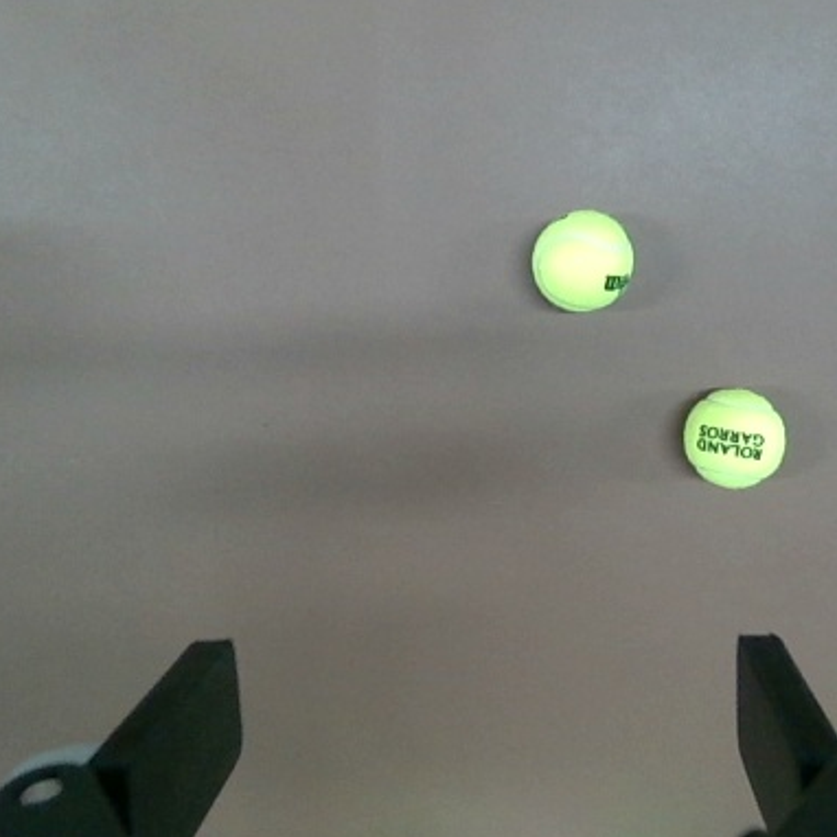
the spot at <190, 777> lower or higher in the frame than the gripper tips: lower
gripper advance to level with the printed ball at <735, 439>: 15.5 inches
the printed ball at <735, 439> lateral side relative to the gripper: right
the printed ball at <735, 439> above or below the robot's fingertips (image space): above
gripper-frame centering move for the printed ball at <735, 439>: right: 5.5 inches, then down: 2.0 inches
